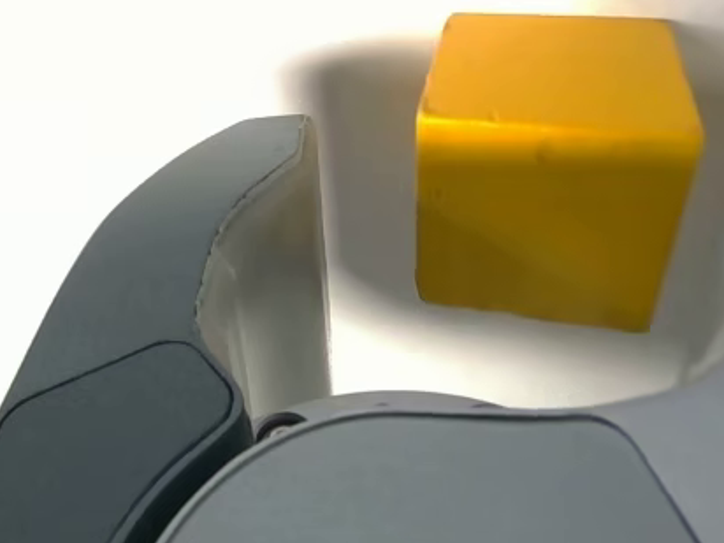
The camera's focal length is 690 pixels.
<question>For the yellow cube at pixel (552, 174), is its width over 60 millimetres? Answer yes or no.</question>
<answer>no</answer>
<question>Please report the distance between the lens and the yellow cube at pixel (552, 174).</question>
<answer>100 millimetres</answer>
